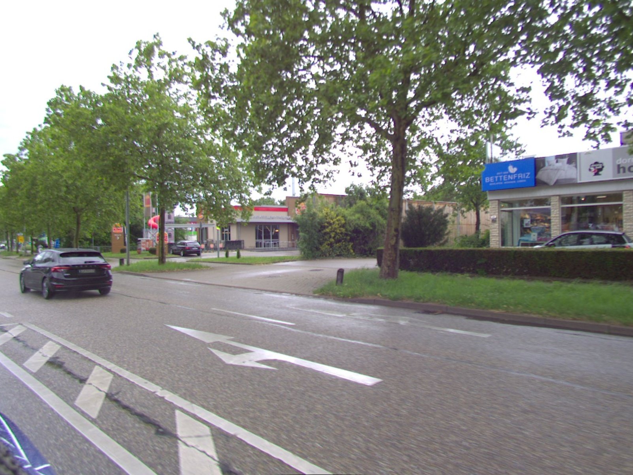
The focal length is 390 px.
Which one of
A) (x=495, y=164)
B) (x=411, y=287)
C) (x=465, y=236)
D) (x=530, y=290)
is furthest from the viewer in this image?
(x=465, y=236)

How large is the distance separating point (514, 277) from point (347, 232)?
52.0 ft

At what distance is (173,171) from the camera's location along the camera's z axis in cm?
2217

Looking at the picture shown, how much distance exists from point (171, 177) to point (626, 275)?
18.9m

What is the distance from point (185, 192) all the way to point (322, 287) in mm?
11027

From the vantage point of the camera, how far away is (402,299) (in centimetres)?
987

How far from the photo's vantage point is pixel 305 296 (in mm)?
12068

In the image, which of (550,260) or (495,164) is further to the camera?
(495,164)

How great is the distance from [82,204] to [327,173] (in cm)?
2608

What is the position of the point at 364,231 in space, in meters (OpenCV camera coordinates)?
(3.56, -0.41, 29.25)

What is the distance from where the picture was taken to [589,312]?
729cm

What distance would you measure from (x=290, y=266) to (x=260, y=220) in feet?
84.3

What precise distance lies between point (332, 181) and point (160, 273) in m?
10.7

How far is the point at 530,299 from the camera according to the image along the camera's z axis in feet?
27.5

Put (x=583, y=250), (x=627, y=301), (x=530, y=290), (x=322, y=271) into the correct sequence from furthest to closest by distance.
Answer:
1. (x=322, y=271)
2. (x=583, y=250)
3. (x=530, y=290)
4. (x=627, y=301)

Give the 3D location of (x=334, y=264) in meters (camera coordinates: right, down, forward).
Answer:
(1.06, 1.51, 22.94)

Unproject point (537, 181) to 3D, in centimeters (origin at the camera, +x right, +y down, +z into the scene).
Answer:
(1150, -282, 2035)

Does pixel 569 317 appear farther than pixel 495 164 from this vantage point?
No

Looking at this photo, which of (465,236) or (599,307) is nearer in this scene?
(599,307)

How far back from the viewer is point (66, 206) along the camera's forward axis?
3126 cm

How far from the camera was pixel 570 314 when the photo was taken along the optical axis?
7.43 m

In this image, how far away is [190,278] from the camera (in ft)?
61.7

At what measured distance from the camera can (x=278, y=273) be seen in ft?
62.7
